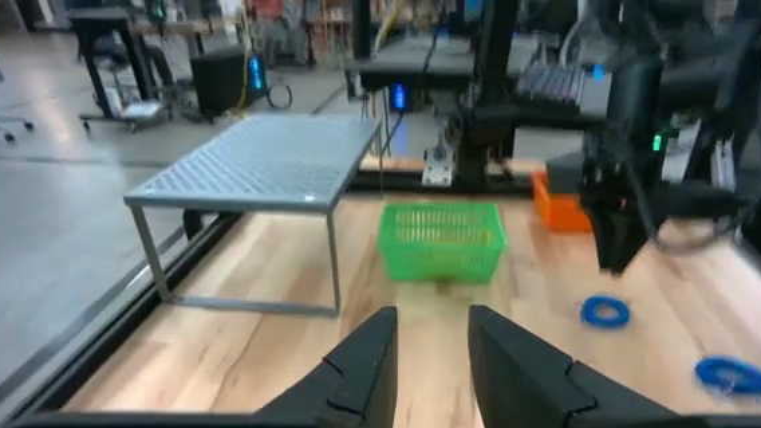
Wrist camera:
In reality, the grey perforated stand at pixel <279, 163> is twenty-one centimetres wide.
The range from the camera to the grey perforated stand at pixel <279, 163> is fifty-one centimetres.
